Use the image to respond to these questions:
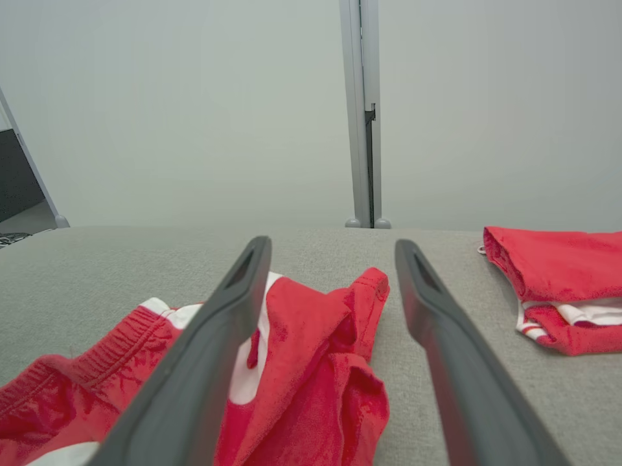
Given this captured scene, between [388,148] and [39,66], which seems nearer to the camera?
[388,148]

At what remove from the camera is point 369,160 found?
0.70 meters

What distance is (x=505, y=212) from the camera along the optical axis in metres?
0.64

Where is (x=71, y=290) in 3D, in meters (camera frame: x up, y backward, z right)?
(-0.066, -0.380, -0.274)

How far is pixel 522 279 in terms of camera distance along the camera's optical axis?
251 mm

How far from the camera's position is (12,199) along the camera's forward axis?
1953 mm

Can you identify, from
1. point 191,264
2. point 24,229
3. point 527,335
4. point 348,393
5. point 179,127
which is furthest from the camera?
point 24,229

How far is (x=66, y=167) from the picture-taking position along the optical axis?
3.180ft

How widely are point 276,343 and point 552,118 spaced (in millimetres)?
641

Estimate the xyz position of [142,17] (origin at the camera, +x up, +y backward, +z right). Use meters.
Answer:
(0.462, -0.687, -0.360)

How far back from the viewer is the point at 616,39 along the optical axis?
456mm

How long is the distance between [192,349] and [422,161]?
65.7cm

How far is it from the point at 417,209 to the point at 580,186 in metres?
0.32

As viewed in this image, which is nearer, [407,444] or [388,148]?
[407,444]

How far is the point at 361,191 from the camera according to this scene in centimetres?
72.2

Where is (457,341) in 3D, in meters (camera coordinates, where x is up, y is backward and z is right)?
(-0.024, -0.067, 0.032)

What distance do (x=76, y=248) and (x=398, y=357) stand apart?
0.51 m

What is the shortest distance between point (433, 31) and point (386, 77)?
0.11 m

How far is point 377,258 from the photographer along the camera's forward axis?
0.36 meters

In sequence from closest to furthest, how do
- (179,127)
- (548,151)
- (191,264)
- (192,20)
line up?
(191,264), (548,151), (192,20), (179,127)

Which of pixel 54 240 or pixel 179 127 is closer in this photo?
pixel 54 240

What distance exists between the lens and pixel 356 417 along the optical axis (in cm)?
15.9

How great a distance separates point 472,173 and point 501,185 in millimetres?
64
